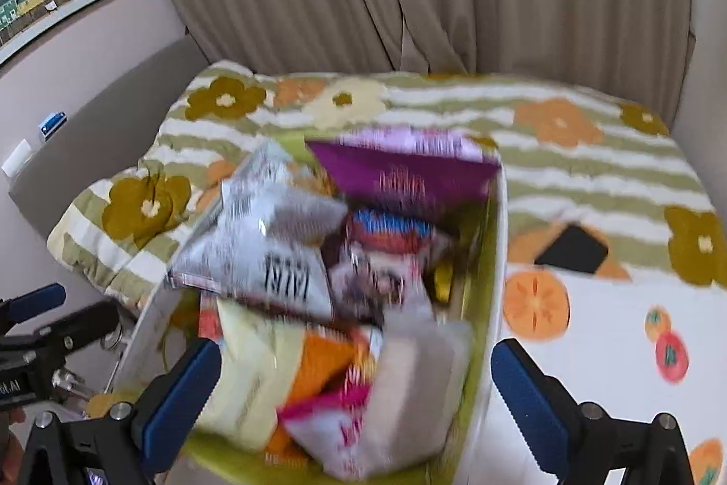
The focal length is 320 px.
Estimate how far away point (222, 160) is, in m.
0.872
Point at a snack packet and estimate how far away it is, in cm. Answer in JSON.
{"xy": [412, 172], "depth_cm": 22.2}
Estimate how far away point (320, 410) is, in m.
0.177
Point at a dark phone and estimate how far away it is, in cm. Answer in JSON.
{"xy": [577, 251], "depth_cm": 50.9}
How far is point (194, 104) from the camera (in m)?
0.980
